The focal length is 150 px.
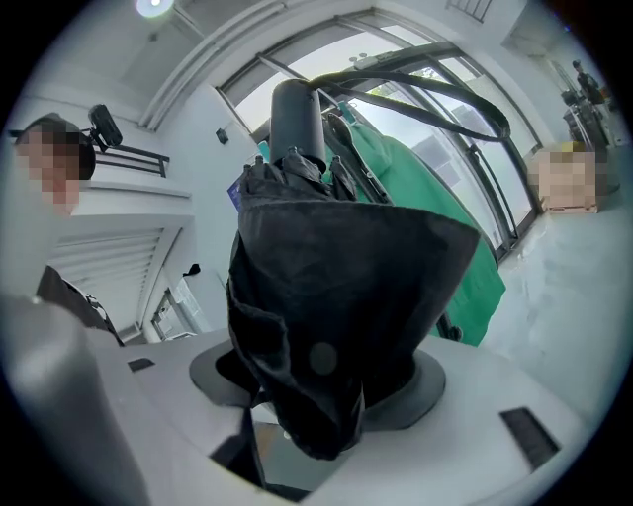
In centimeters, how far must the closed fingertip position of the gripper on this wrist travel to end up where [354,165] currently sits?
17.9

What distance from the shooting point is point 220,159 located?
1307 mm

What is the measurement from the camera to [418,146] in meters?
1.170

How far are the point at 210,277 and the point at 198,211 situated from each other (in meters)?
0.778

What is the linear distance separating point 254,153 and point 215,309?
1573 millimetres

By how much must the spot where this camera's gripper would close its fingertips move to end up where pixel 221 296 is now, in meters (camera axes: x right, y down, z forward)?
(-0.995, 0.439, 1.260)

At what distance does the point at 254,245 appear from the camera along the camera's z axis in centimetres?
7.6

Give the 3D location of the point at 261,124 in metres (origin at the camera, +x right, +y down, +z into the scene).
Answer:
(-0.660, -1.509, 1.408)

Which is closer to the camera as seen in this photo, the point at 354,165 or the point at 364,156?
the point at 354,165

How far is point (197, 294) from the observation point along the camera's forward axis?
1164 mm

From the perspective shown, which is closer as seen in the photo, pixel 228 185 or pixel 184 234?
pixel 228 185

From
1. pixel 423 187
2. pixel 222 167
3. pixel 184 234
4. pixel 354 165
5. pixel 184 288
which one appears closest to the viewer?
pixel 354 165

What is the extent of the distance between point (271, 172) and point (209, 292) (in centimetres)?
166.2

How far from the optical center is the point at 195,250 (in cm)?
151.1

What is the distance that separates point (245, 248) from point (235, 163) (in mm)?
1656

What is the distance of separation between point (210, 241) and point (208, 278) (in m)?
0.397

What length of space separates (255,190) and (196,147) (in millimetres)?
2383

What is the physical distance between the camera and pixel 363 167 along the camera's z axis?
161mm

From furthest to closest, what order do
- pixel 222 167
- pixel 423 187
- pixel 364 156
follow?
pixel 222 167, pixel 423 187, pixel 364 156

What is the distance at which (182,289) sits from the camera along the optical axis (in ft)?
3.775

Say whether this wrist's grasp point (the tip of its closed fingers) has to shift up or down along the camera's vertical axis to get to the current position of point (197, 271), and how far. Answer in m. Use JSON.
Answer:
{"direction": "down", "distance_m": 0.164}

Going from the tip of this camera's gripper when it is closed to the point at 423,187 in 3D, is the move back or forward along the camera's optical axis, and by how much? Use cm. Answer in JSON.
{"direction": "forward", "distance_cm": 18.3}

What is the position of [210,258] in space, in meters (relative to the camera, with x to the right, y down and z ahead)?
(-1.186, 0.094, 1.453)

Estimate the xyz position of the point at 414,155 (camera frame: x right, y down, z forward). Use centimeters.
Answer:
(26.2, -25.3, 31.7)

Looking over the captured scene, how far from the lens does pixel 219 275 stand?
144.3cm

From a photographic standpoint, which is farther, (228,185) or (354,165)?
(228,185)

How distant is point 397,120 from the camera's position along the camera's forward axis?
1182mm
